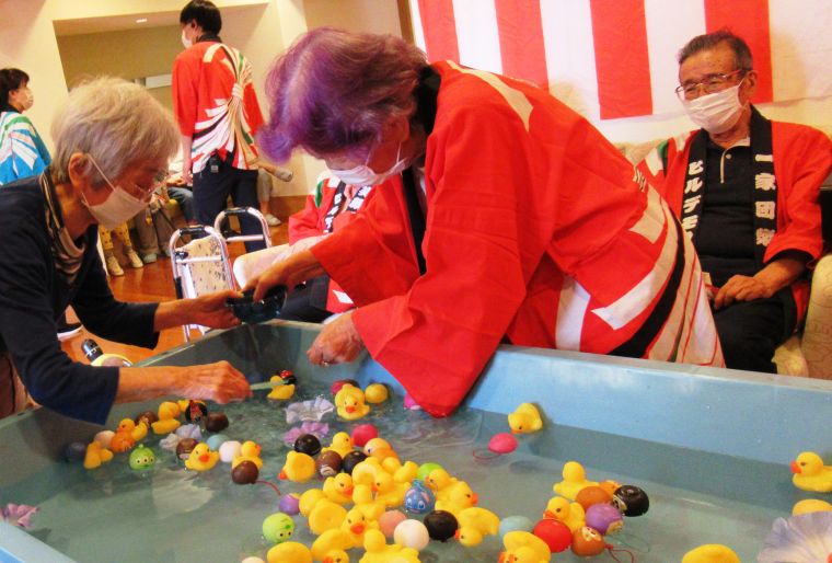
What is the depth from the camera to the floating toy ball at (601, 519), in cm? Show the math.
Edges: (585, 519), (623, 519)
Actual size across the line of sight ≈ 5.2 cm
Size in the image = 623 − 585 = 38 px
Focal length ≈ 770 px
Depth = focal length × actual size ÷ size in the image = 770 × 5.2 ÷ 38 = 105.4 cm
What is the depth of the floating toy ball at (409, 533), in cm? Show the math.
Edges: (392, 537), (429, 537)
Actual size across the line of sight ≈ 5.4 cm
Size in the image = 429 − 392 = 37 px
Depth = focal length × actual size ÷ size in the image = 770 × 5.4 ÷ 37 = 112.4 cm
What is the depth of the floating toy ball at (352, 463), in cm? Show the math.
Edges: (342, 470), (362, 450)
Actual size across the line of sight ≈ 5.0 cm
Size in the image = √((362 − 342)² + (470 − 450)²) = 28 px
Depth = focal length × actual size ÷ size in the image = 770 × 5.0 ÷ 28 = 137.5 cm
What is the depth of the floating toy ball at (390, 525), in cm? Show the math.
Edges: (403, 512), (384, 536)
Actual size across the line of sight ≈ 4.5 cm
Size in the image = √((403 − 384)² + (536 − 512)²) = 31 px
Depth = focal length × actual size ÷ size in the image = 770 × 4.5 ÷ 31 = 111.8 cm
